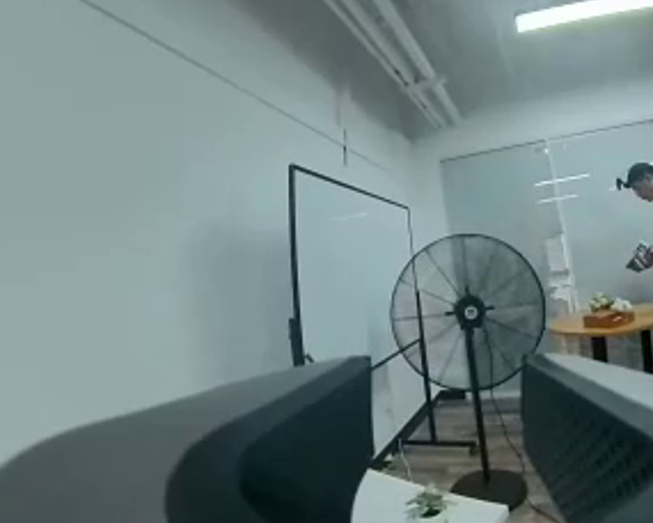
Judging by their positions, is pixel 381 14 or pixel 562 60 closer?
pixel 381 14

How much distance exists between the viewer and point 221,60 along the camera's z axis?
1435 millimetres

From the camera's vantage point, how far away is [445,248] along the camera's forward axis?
65.28 inches

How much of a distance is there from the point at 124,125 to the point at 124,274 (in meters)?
0.475

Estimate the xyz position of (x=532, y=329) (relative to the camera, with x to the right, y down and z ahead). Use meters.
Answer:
(0.924, 0.355, 1.429)

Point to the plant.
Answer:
(429, 510)

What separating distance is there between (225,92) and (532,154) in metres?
2.572

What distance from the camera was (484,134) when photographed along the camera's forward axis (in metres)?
2.859

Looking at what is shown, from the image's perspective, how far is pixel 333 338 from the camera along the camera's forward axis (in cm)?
143.9

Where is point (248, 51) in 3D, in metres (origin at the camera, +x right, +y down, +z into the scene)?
(-0.442, -1.004, 1.574)

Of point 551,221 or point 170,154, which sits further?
point 551,221

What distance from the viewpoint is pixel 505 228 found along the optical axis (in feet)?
9.110

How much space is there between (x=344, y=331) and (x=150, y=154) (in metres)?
1.000

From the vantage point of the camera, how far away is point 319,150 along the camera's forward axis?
2031 millimetres

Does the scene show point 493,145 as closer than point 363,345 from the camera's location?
No

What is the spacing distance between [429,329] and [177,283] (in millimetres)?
1144

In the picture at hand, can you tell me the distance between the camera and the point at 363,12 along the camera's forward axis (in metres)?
1.635

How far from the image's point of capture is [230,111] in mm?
1488
